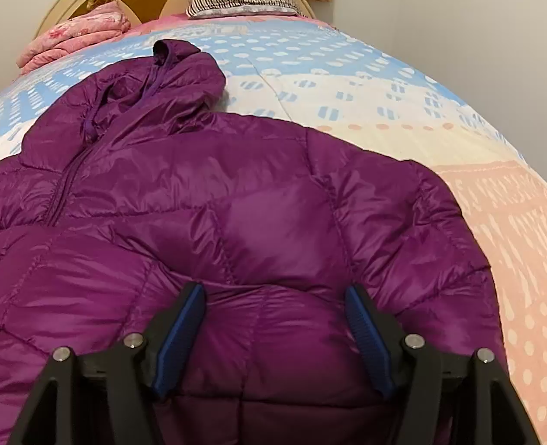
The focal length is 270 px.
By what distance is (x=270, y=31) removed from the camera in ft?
1.957

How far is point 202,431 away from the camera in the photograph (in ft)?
0.214

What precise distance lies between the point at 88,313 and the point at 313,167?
0.471ft

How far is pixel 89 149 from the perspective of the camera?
6.55 inches

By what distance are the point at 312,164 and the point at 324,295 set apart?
84mm

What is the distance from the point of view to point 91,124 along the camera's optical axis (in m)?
0.198

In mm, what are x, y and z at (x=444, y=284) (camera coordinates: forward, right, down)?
(95, 74, 27)

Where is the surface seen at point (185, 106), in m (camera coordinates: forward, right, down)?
(0.185, -0.069, -0.091)

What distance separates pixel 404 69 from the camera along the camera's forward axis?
0.435 m

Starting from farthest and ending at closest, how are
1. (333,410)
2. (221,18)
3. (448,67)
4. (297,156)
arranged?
(448,67) → (221,18) → (297,156) → (333,410)

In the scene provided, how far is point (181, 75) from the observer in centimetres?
24.2

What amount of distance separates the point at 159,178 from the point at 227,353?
0.341ft

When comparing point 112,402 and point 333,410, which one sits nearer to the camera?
point 112,402

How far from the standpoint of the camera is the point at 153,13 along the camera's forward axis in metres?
1.033

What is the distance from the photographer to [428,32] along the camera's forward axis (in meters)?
1.049

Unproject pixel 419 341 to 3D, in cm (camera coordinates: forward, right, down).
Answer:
(6.7, 4.5, 3.6)

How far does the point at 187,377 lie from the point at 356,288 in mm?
71

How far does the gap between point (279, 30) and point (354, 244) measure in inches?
29.61

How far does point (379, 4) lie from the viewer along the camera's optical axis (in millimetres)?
1175

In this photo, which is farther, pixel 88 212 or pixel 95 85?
pixel 95 85

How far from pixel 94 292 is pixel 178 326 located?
0.169 ft

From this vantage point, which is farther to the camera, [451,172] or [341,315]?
[451,172]

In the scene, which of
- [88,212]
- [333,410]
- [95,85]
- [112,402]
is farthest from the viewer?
[95,85]
